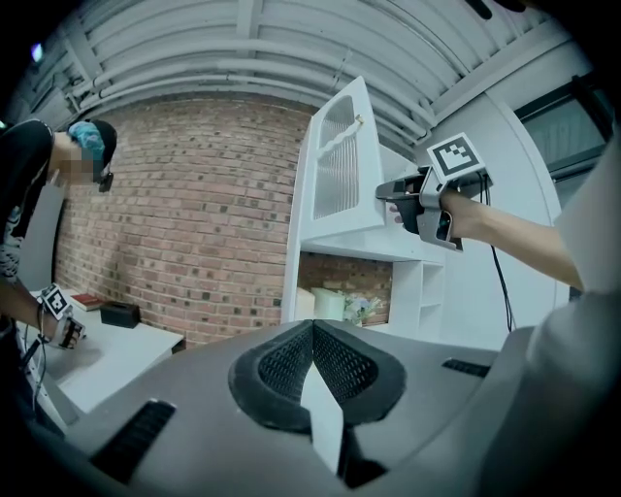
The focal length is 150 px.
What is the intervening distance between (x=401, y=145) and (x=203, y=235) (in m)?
2.01

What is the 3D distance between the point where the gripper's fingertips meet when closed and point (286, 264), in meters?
0.58

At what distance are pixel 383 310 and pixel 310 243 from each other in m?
0.83

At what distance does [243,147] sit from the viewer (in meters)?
0.78

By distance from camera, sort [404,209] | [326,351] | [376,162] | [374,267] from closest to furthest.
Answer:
[326,351] → [404,209] → [376,162] → [374,267]

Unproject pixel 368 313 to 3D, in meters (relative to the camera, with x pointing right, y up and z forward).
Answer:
(0.233, -0.270, 0.554)

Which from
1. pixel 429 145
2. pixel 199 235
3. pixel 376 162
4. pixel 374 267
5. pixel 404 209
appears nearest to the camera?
pixel 404 209

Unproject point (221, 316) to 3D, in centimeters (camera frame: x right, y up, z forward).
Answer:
(-46.6, -36.0, 65.0)

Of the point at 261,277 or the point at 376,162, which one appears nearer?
the point at 376,162

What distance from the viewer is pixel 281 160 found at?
2.768 ft

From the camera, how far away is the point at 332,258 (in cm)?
86.9

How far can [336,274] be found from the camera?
865 millimetres

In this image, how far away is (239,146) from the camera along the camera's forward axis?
0.77m

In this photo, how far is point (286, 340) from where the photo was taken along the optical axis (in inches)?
3.08

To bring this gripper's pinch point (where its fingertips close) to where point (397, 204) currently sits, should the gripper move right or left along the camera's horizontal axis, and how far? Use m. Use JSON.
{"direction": "right", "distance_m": 0.150}

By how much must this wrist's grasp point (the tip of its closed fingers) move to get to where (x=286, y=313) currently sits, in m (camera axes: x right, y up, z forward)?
(-0.104, -0.198, 0.421)

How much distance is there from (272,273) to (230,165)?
684 mm

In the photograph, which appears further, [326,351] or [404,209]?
[404,209]

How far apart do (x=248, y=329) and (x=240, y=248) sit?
431mm

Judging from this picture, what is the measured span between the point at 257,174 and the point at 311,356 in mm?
921

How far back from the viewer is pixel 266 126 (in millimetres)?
839

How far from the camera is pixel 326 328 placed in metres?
0.09

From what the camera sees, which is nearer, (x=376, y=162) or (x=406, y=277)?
(x=376, y=162)

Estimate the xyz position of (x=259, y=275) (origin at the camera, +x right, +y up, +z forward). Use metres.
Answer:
(-0.273, -0.144, 0.735)

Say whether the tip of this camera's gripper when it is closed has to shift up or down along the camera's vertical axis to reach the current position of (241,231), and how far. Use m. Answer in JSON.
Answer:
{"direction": "up", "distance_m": 0.139}

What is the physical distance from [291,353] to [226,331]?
0.81 meters

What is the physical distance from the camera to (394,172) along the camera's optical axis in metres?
0.89
